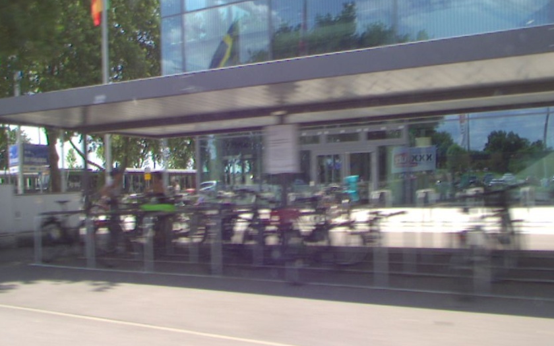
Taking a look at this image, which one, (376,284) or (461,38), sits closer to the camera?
(461,38)

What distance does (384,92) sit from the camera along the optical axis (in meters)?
8.78

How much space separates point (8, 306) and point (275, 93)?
165 inches

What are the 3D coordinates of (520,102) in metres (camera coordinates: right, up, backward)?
(3.90, 1.08, -10.57)

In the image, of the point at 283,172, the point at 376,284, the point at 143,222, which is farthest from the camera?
the point at 143,222

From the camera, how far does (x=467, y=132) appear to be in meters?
73.2

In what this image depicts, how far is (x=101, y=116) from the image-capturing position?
10735 mm

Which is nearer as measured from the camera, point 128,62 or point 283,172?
point 283,172

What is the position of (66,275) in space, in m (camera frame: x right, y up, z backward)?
(-3.12, -1.46, -9.45)

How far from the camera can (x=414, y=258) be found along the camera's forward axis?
411 inches

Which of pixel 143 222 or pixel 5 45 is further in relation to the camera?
pixel 5 45

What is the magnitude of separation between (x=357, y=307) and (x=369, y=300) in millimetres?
365

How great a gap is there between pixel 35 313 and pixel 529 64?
585 centimetres

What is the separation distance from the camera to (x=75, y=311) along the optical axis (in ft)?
22.7

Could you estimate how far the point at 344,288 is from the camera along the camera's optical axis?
8.01 metres

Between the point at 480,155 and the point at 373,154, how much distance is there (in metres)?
12.1

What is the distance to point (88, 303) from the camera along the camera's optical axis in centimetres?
734

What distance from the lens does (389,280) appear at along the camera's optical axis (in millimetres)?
8555

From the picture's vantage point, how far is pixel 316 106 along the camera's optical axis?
32.2 ft

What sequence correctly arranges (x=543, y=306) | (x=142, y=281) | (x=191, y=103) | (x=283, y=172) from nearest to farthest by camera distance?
1. (x=543, y=306)
2. (x=142, y=281)
3. (x=191, y=103)
4. (x=283, y=172)

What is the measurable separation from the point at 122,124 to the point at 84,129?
99 centimetres

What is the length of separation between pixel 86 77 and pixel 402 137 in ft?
77.3

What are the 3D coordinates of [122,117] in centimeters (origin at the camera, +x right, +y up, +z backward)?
(-262, 90, -1092)
